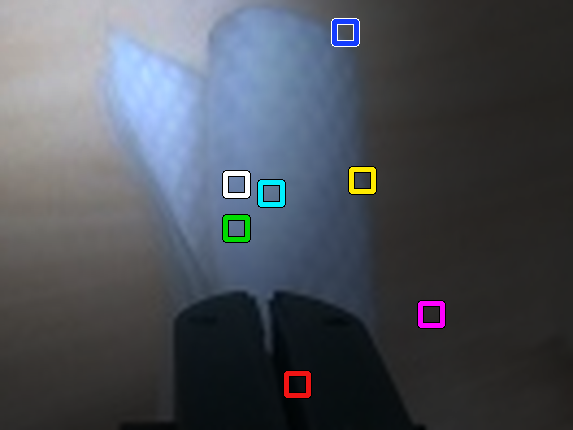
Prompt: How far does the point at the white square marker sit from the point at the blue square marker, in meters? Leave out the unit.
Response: 0.125

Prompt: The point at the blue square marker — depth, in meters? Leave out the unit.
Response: 0.271

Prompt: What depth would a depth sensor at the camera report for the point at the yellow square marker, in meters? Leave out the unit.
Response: 0.170

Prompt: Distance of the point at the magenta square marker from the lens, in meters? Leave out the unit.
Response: 0.209

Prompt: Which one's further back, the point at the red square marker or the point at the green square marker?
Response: point at the green square marker

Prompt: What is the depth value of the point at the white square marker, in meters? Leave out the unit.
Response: 0.156

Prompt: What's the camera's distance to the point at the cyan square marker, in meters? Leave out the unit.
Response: 0.153

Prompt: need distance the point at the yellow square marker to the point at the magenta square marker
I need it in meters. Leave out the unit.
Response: 0.051

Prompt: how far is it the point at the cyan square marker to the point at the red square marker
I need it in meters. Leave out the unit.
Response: 0.066

